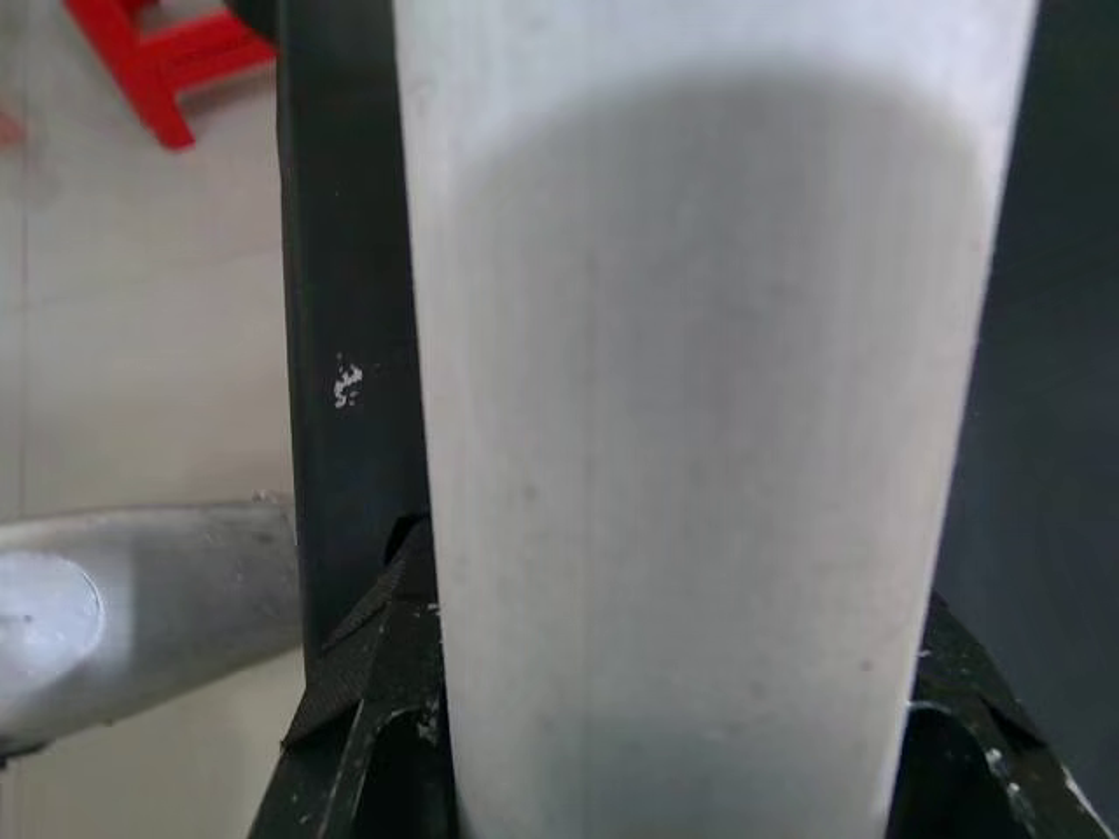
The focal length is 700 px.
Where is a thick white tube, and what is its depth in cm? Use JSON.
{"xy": [693, 554], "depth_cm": 5.0}
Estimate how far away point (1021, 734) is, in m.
0.062
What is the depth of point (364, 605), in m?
0.074
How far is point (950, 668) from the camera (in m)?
0.067
